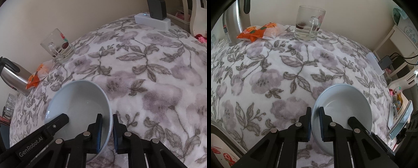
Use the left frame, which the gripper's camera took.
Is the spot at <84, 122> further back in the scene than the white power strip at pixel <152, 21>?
No
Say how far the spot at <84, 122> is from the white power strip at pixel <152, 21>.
Roughly 308 mm
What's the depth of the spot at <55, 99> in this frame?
Roughly 136 mm
